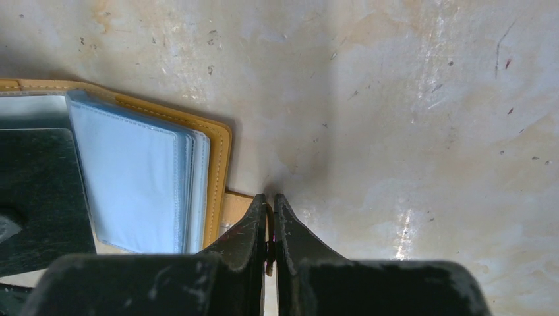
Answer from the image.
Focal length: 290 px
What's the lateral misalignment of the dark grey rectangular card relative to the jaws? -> left by 4.4 inches
